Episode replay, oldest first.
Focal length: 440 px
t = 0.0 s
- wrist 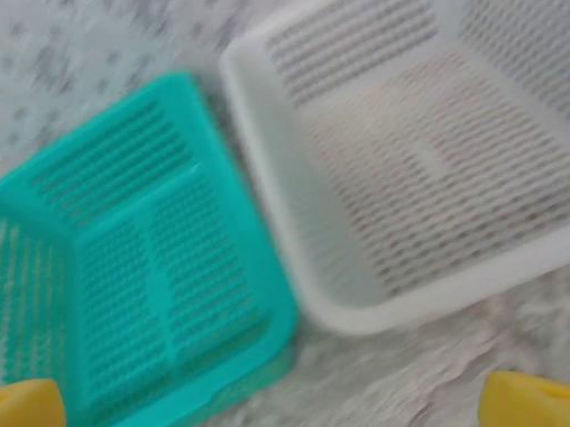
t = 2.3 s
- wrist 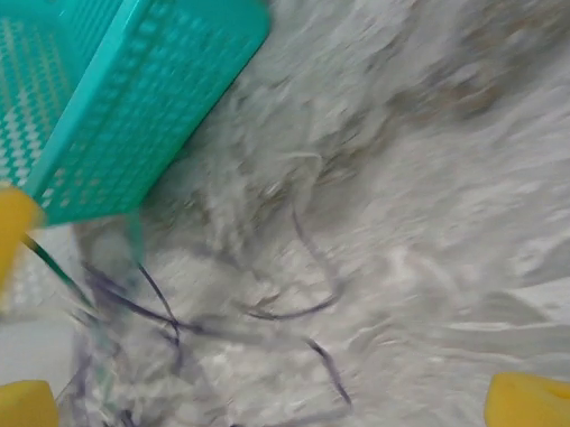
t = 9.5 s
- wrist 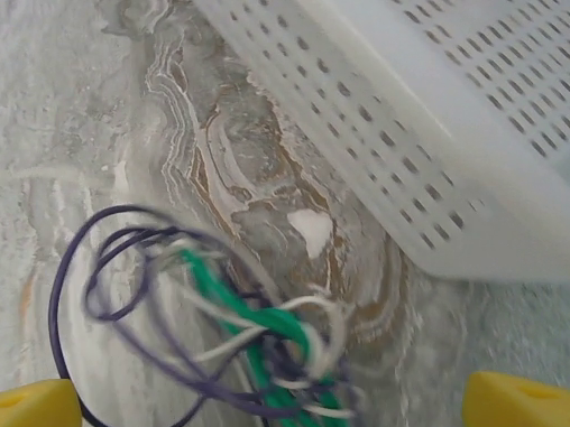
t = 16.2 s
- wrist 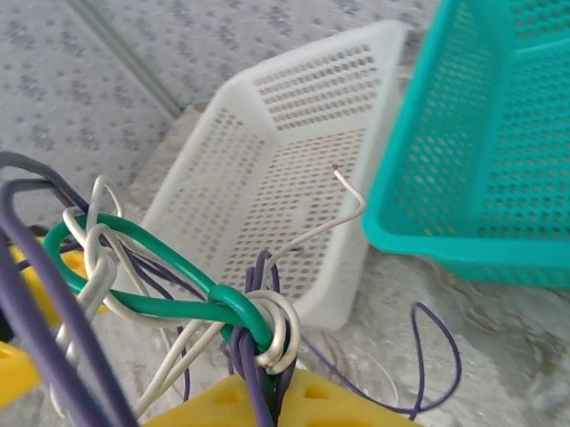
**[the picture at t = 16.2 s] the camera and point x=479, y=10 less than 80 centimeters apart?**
yes

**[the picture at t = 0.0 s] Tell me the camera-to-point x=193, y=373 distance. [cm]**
35.0 centimeters

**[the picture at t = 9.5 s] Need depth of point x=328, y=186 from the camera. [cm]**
19.6 centimeters

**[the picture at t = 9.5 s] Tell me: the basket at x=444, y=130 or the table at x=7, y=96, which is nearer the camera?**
the basket

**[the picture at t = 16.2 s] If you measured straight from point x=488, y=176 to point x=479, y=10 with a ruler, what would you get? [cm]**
17.9 centimeters

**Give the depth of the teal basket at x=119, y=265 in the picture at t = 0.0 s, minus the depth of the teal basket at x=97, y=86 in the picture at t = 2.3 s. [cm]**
25.7 centimeters

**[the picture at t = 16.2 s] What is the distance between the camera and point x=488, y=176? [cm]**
40.7 centimeters

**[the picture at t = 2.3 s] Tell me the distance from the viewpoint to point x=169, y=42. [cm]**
22.6 centimeters

